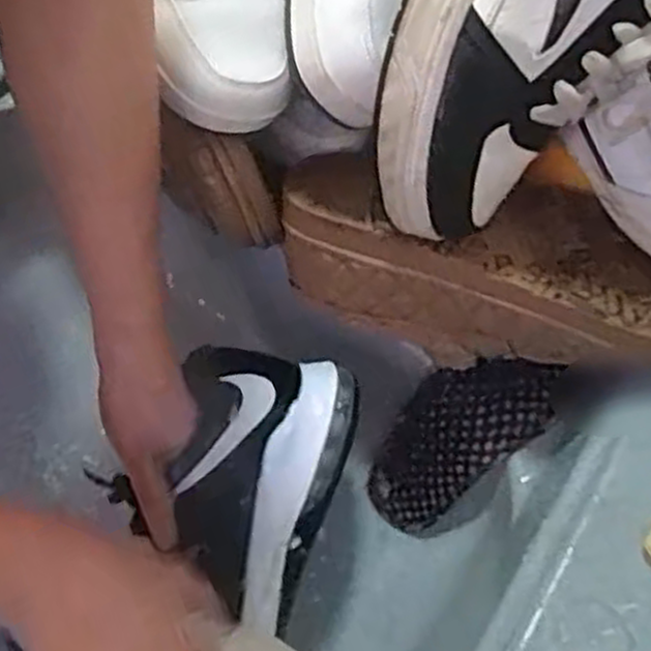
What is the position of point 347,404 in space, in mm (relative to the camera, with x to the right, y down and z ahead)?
(11, 46, 506)

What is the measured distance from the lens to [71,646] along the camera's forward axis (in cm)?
38.5

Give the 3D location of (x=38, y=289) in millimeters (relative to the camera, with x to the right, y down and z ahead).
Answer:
(-225, -28, 618)

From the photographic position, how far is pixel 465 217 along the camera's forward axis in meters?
0.435

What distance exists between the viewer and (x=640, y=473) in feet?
1.506

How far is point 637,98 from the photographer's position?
429 mm

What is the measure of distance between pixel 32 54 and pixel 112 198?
0.280 feet

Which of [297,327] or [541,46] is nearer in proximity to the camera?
[541,46]

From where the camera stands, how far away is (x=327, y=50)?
416mm

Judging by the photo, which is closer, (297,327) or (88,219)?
(88,219)

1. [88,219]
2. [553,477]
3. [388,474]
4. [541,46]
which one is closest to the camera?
[541,46]

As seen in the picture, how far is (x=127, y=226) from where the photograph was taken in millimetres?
432

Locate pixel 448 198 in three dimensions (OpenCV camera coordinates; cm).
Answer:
(6.2, -6.6, 42.3)

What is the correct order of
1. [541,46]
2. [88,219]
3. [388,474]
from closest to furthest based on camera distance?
[541,46], [88,219], [388,474]

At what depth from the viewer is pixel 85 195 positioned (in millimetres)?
415

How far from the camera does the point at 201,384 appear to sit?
0.485m

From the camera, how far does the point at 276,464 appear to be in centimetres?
48.4

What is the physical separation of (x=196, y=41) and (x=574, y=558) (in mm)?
329

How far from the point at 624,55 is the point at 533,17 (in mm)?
45

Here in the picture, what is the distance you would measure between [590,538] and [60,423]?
38.8cm

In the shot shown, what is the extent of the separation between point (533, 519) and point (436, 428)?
78 mm

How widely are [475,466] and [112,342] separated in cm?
24.6

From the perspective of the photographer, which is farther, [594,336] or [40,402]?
[40,402]
